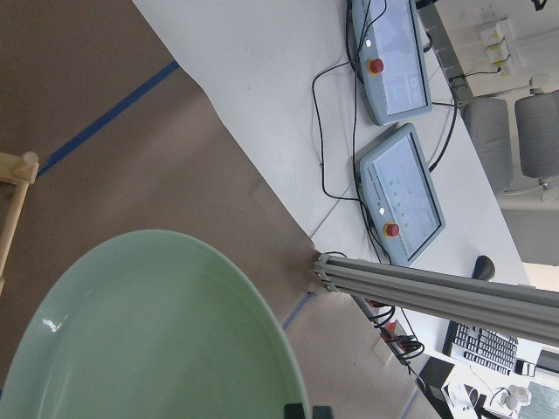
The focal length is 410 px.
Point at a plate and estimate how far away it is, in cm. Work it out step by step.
Position in the image: (156, 332)
Edges: (29, 324), (279, 324)
Apparent span = 279 - 29 = 250 px
Physical span ~ 13.2 cm
Distance = focal length * physical span / apparent span = 410 * 13.2 / 250 = 21.6 cm
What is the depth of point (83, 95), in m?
0.456
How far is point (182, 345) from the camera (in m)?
0.215
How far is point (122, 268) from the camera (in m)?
0.221
